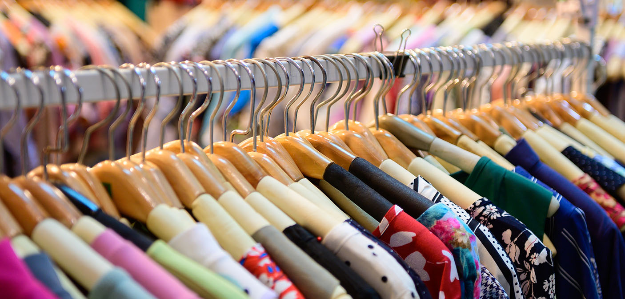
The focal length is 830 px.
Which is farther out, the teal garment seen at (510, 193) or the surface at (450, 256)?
the teal garment seen at (510, 193)
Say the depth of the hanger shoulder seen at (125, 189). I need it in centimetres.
about 102.5 centimetres
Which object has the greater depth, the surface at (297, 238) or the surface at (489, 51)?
the surface at (489, 51)
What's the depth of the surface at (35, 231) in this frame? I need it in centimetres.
about 91.5 centimetres
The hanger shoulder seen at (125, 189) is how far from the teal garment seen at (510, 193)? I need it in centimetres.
about 58.1 centimetres
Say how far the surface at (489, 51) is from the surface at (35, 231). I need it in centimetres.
about 94.1 centimetres
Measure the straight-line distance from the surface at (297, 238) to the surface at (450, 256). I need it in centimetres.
about 20.2 centimetres
